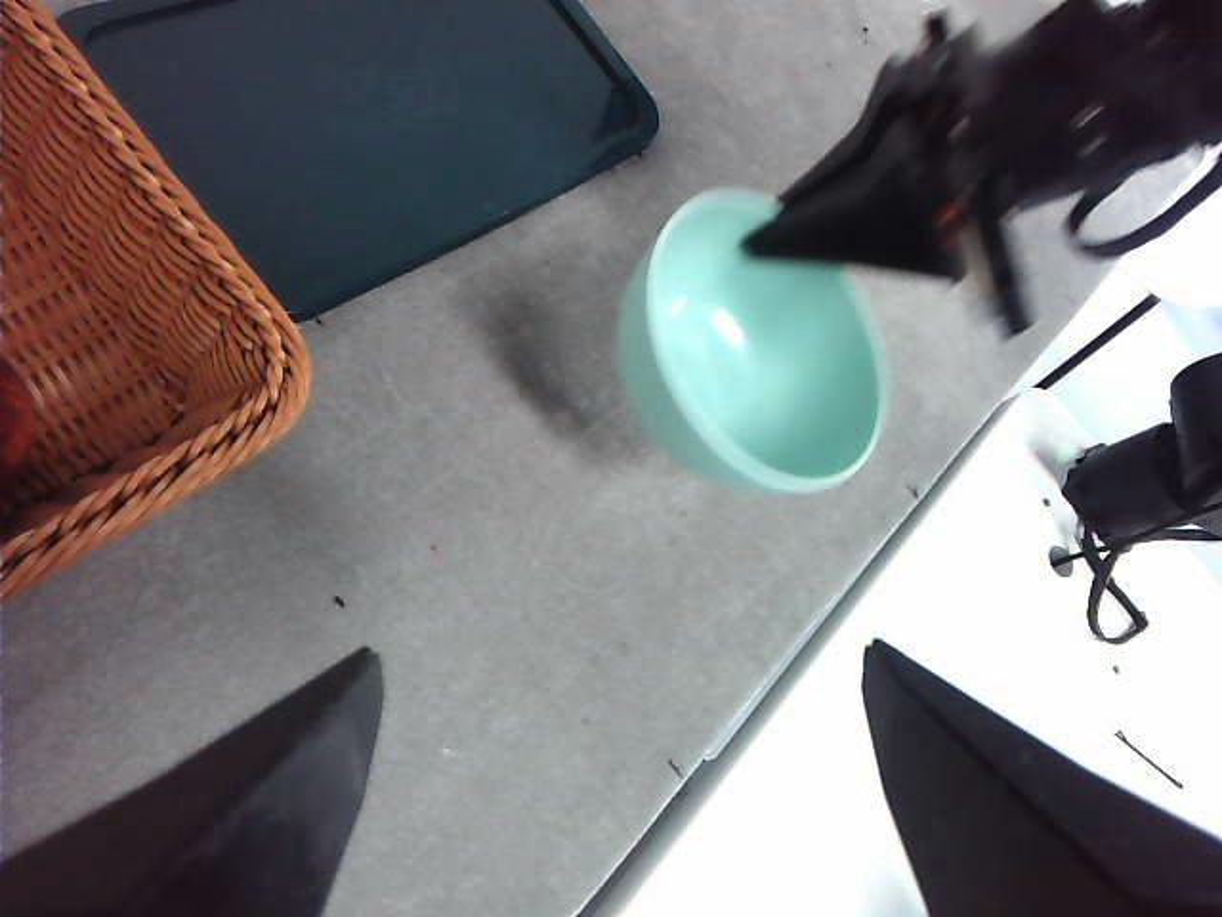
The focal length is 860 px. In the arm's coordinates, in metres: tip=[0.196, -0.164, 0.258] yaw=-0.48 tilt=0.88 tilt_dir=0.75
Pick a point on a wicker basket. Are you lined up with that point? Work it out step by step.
Wicker basket: at (163, 363)
Going straight down, the gripper lands at: (387, 806)
Offset right in the image ≈ -0.103 m
Offset up in the image ≈ 0.150 m
Image right, in the arm's axes = (cos(yaw), sin(yaw)) = (cos(-0.48), sin(-0.48)) = (0.887, -0.462)
Image up, in the arm's axes = (-sin(yaw), cos(yaw)) = (0.462, 0.887)
Move = offset right · image right + offset up · image up = -0.103 · (0.887, -0.462) + 0.150 · (0.462, 0.887) = (-0.022, 0.181) m
Target = tip + move = (0.196, -0.164) + (-0.022, 0.181) = (0.174, 0.017) m
Length of the move = √((-0.022)² + 0.181²) = 0.182 m
Lined up (within 0.02 m)? 0.182 ≥ 0.02, so no
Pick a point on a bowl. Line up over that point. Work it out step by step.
Bowl: at (749, 354)
Going straight down, the gripper lands at: (387, 806)
Offset right in the image ≈ 0.139 m
Offset up in the image ≈ 0.197 m
Image right, in the arm's axes = (cos(yaw), sin(yaw)) = (cos(-0.48), sin(-0.48)) = (0.887, -0.462)
Image up, in the arm's axes = (-sin(yaw), cos(yaw)) = (0.462, 0.887)
Move = offset right · image right + offset up · image up = 0.139 · (0.887, -0.462) + 0.197 · (0.462, 0.887) = (0.214, 0.111) m
Target = tip + move = (0.196, -0.164) + (0.214, 0.111) = (0.410, -0.053) m
Length of the move = √(0.214² + 0.111²) = 0.241 m
Lined up before the move (within 0.02 m)? 0.241 ≥ 0.02, so no
